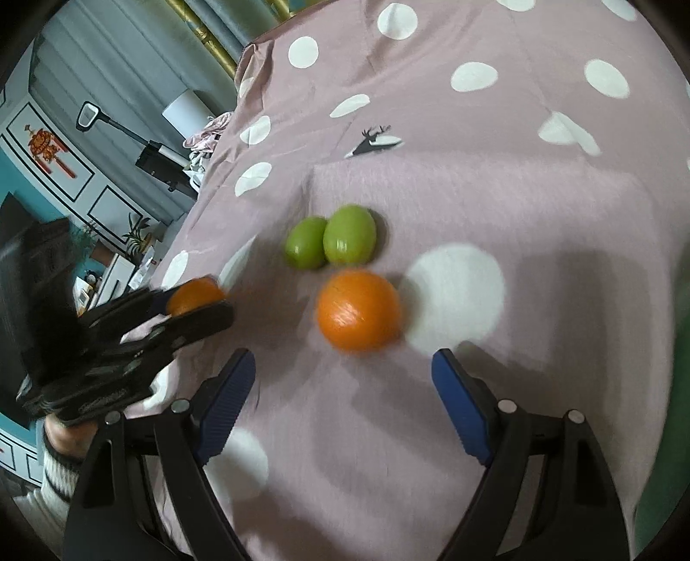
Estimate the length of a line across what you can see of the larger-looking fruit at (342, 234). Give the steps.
Real size ~ 3.6 cm
Edge pixels: (324, 234), (376, 234)
Size in the image = 376 - 324 = 52 px
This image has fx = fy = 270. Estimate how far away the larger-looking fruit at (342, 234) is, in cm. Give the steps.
Distance = focal length * real size / size in the image = 270 * 3.6 / 52 = 18.7 cm
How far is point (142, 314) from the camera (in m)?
0.154
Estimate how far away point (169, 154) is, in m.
0.981
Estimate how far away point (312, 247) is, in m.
0.190
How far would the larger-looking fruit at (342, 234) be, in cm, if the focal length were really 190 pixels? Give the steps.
Distance = focal length * real size / size in the image = 190 * 3.6 / 52 = 13.2 cm
